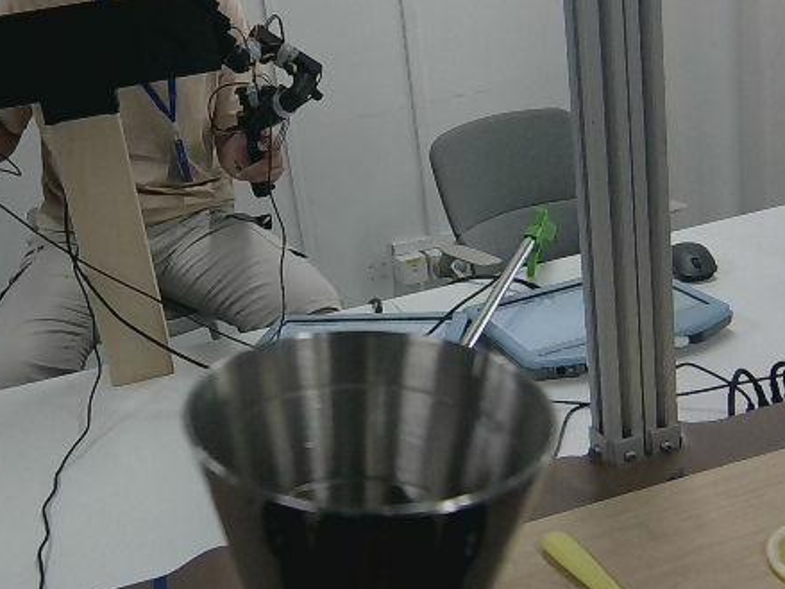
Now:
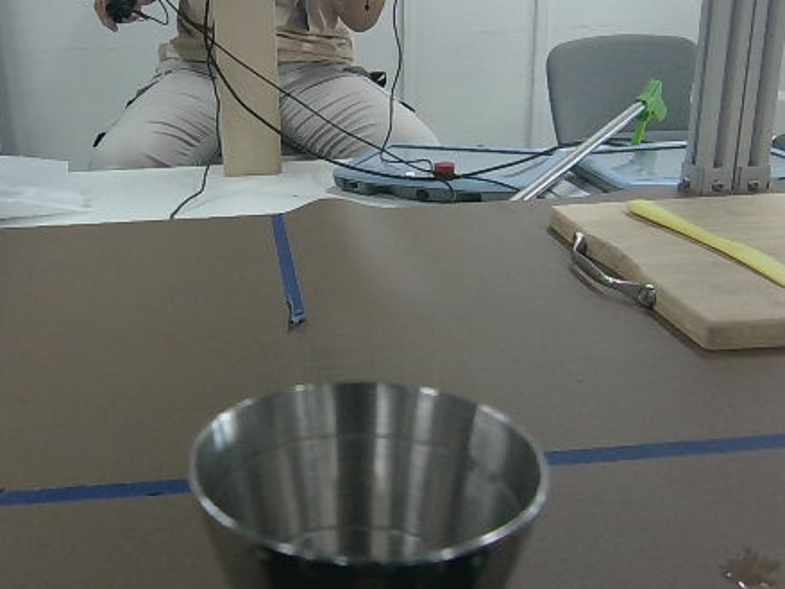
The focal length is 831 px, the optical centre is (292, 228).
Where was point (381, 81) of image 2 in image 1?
[267, 224]
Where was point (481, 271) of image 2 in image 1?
out of view
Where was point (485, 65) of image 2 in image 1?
[370, 148]
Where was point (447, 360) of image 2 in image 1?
out of view
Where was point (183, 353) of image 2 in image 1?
out of view
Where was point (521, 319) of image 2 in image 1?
out of view
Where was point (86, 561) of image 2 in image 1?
out of view
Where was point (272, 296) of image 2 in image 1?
out of view
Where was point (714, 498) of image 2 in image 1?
out of view
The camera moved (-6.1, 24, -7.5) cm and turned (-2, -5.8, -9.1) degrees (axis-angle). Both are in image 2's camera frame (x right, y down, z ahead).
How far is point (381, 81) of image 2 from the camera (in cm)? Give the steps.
Match in image 1: (267, 224)
Lens distortion: small
With the camera's turn undone = (267, 224) rotated by (2, 5.8, 9.1) degrees = (354, 198)
Shift in y = 198 - 81 = 117 px
Pixels from centre = 198 - 228 = -30 px
Depth = (focal length · move down - pixels from centre · move ahead) / shift = (831 · 24 - (-30) · (-7.5)) / 117 = (19944 - 225) / 117 = 19719 / 117 = 168.5 cm
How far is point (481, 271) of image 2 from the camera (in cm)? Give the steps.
Match in image 1: out of view, so can't triangulate
Depth by eye ≈ 57.2 cm
